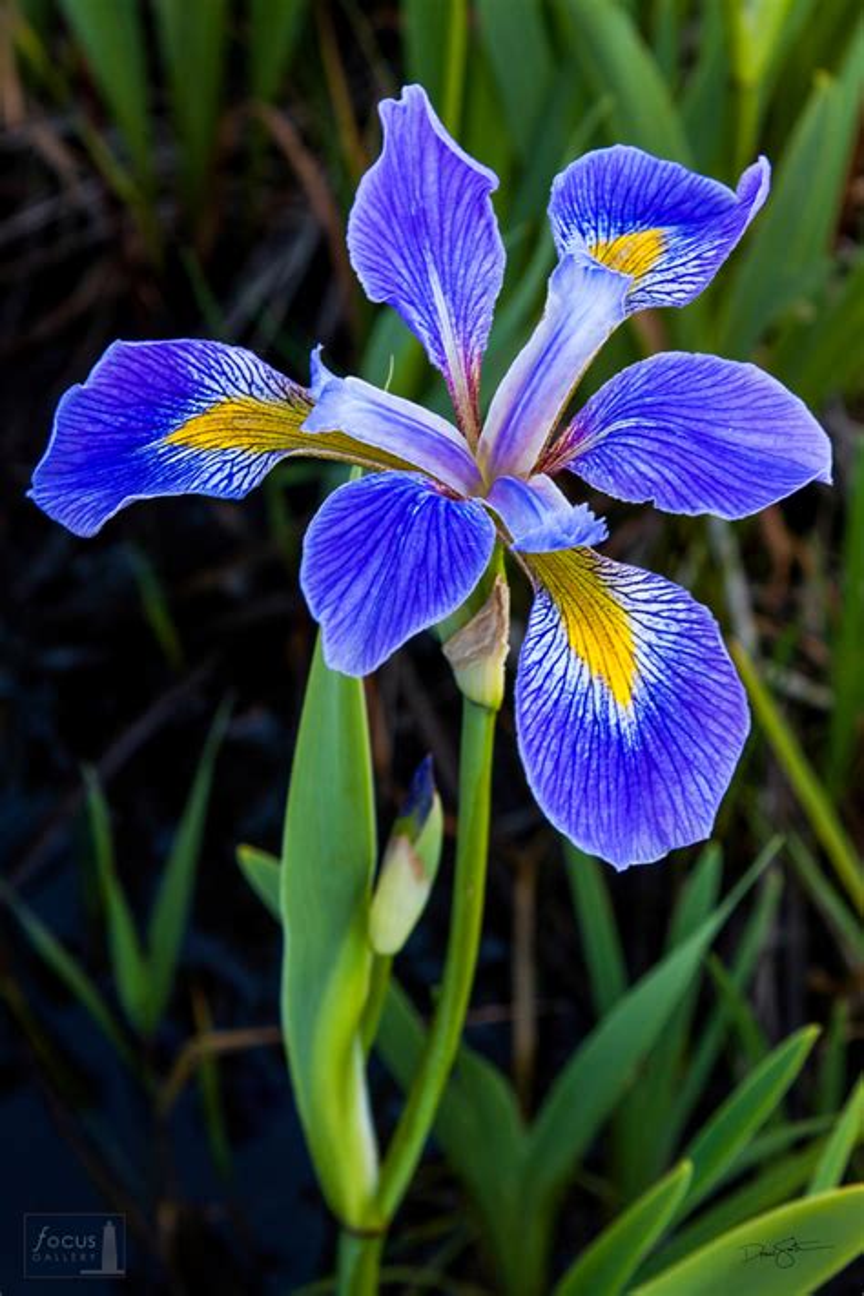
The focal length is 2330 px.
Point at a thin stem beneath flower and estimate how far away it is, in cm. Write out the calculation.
Pixel: (454, 959)
Edge pixels: (389, 1218), (491, 711)
Size in pixels = sqrt((491 - 389)^2 + (1218 - 711)^2) = 517 px
Real size: about 7.1 cm
Distance = focal length * real size / size in pixels = 2330 * 7.1 / 517 = 32.0 cm
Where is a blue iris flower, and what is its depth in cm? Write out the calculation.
Pixel: (498, 474)
Edge pixels: (115, 343), (744, 699)
Size in pixels = sqrt((744 - 115)^2 + (699 - 343)^2) = 723 px
Real size: about 9.3 cm
Distance = focal length * real size / size in pixels = 2330 * 9.3 / 723 = 30.0 cm
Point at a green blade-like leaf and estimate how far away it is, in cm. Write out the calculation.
Pixel: (330, 936)
Edge pixels: (319, 646), (347, 1220)
Size in pixels = sqrt((347 - 319)^2 + (1220 - 646)^2) = 575 px
Real size: about 8.0 cm
Distance = focal length * real size / size in pixels = 2330 * 8.0 / 575 = 32.4 cm
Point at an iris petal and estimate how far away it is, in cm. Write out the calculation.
Pixel: (174, 429)
Edge pixels: (42, 458), (308, 403)
Size in pixels = sqrt((308 - 42)^2 + (458 - 403)^2) = 272 px
Real size: about 3.6 cm
Distance = focal length * real size / size in pixels = 2330 * 3.6 / 272 = 30.8 cm
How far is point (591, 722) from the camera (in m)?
0.289
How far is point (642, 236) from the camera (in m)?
0.326
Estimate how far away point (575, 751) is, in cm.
28.6
